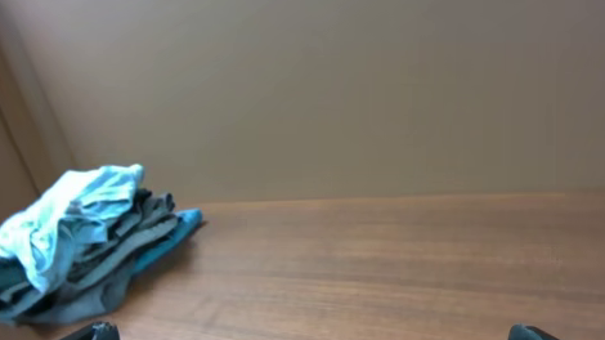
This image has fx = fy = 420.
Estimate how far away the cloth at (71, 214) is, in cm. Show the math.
True span ≈ 17.5 cm
Edge pixels: (22, 263), (121, 166)
Span in pixels = √((121 - 22)² + (263 - 166)²) = 139 px
Distance from the camera = focal length × true span / span in pixels = 420 × 17.5 / 139 = 52.9 cm
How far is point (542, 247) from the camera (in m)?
0.445
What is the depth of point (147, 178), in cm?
91.1
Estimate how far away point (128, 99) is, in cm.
82.0
